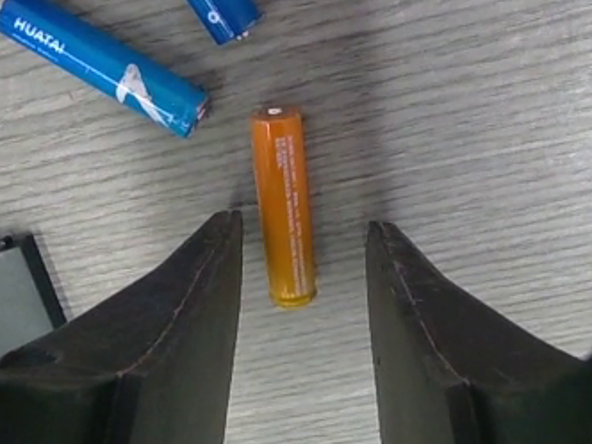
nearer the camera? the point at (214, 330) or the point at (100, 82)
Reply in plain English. Between the point at (214, 330) and the point at (100, 82), the one closer to the camera is the point at (214, 330).
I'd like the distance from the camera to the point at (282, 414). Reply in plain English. The z-distance from the camera to the point at (282, 414) is 17.5 centimetres.
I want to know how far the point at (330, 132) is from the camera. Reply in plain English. From the lens, the point at (330, 132) is about 14.3 centimetres away.
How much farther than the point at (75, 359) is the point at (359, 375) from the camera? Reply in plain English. In this image, the point at (359, 375) is behind the point at (75, 359) by roughly 9.3 centimetres.
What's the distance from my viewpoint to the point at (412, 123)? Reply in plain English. The camera's distance to the point at (412, 123) comes out to 14.1 centimetres.
